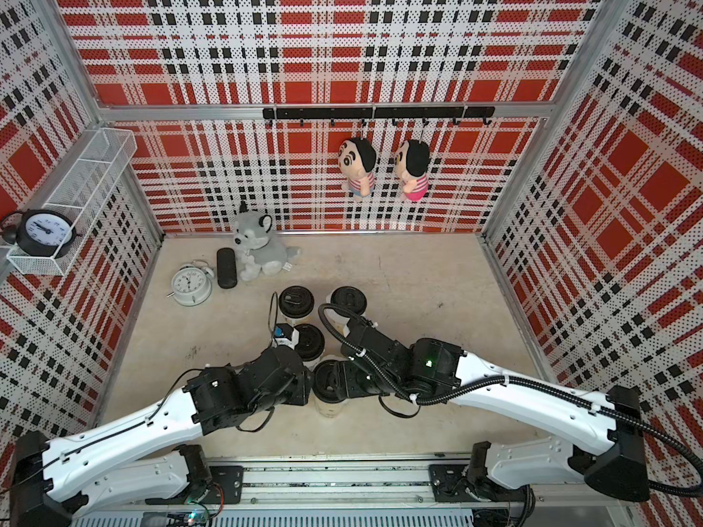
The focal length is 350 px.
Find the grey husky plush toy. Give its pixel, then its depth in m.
(260, 252), 1.046 m
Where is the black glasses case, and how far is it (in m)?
(226, 258), 1.151 m
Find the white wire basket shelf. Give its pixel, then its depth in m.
(60, 225), 0.674 m
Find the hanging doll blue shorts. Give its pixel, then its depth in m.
(356, 155), 0.930 m
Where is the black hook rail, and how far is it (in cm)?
(456, 114), 90.3 cm
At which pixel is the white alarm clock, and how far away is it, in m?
(192, 285), 1.047 m
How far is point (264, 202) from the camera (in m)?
1.196
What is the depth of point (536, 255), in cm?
103.1
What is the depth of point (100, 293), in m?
0.949
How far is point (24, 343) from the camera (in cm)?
69.4
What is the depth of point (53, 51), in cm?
77.8
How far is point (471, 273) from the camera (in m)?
1.131
